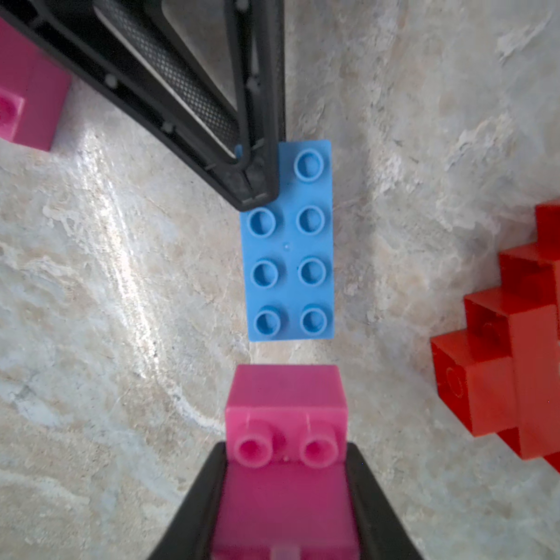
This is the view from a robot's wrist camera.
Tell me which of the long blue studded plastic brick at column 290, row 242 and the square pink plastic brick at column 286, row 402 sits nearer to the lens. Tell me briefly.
The square pink plastic brick is in front.
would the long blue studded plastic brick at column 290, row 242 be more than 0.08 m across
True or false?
False.
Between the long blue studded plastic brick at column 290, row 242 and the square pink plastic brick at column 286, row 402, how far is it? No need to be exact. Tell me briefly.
That's roughly 0.05 m.
